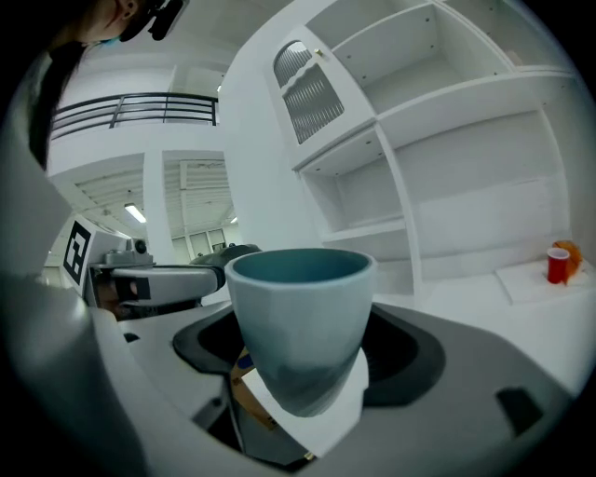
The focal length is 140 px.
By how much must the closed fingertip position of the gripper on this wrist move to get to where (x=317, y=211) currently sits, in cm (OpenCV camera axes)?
(6.4, -13.7, 36.2)

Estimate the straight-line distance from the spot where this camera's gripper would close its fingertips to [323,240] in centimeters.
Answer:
36.1

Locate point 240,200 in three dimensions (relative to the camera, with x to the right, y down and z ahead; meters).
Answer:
(-0.650, -0.384, 1.450)

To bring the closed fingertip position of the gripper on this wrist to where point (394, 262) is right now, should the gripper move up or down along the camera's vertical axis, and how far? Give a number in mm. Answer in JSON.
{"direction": "down", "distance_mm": 55}

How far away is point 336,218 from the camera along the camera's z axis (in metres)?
0.55

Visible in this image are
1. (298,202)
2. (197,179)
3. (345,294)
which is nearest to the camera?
(345,294)

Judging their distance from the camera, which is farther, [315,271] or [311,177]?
[311,177]

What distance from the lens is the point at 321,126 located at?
0.34 m

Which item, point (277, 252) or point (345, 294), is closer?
point (345, 294)

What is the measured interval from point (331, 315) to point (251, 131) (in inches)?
56.95

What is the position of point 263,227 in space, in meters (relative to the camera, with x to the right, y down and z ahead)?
(-0.325, -0.070, 1.207)

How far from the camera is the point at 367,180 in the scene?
1.703ft

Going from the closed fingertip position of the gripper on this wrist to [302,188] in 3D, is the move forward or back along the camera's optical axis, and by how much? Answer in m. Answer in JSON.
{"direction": "forward", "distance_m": 0.358}

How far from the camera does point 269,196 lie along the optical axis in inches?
40.70

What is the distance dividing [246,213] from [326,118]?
1.25 metres

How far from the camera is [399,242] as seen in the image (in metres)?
0.48

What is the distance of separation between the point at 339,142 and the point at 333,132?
0.03m

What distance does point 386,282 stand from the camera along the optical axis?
47.4cm

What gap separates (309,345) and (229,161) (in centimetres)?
195.7

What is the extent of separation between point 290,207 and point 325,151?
550mm

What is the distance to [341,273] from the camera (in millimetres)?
89

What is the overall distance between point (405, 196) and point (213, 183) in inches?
128.45

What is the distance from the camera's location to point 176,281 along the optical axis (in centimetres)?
9.0

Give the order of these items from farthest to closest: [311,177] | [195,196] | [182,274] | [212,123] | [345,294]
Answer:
1. [195,196]
2. [212,123]
3. [311,177]
4. [182,274]
5. [345,294]

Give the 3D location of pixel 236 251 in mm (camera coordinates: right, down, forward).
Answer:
(-405, 97, 842)

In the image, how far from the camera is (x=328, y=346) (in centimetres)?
5.1

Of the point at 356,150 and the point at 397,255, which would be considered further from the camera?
the point at 397,255
